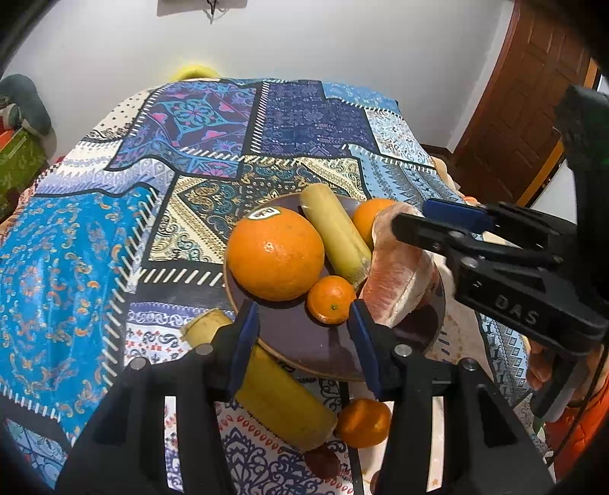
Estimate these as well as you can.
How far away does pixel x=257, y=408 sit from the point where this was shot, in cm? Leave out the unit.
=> 10.7
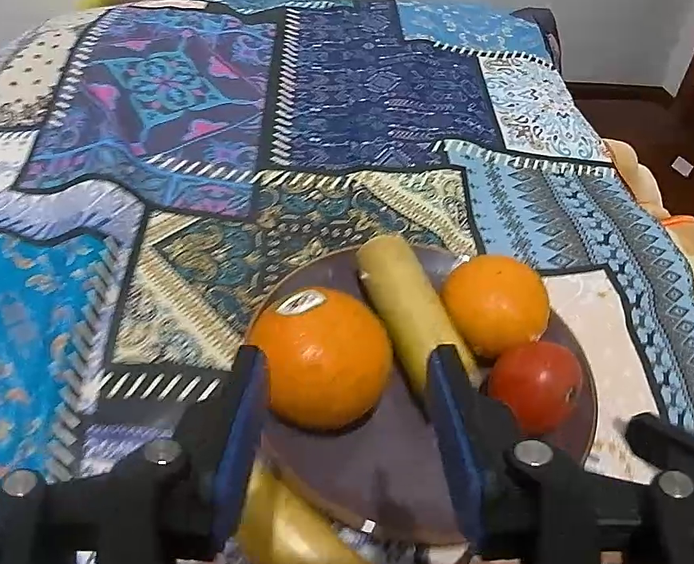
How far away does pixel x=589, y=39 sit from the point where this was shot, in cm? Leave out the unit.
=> 150.2
